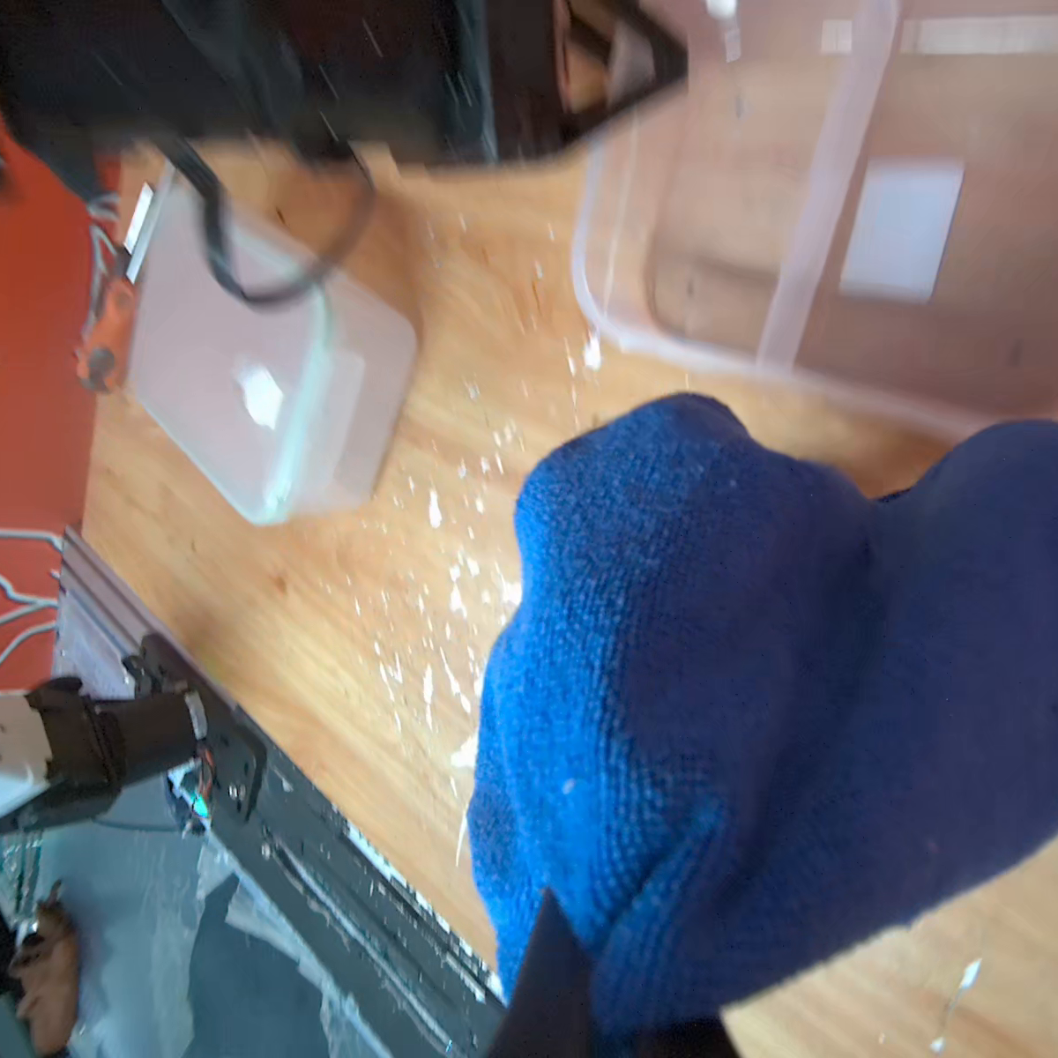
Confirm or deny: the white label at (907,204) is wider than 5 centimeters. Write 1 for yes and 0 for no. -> 0
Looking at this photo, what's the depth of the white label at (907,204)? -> ~23.4 centimeters
